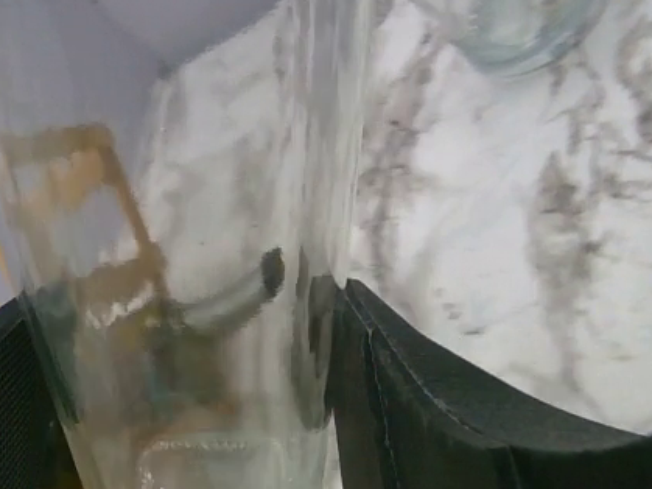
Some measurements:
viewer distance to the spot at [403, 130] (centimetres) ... 48.9
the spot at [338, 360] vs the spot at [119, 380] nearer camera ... spot at [119, 380]
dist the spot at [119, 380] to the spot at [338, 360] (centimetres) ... 4.3
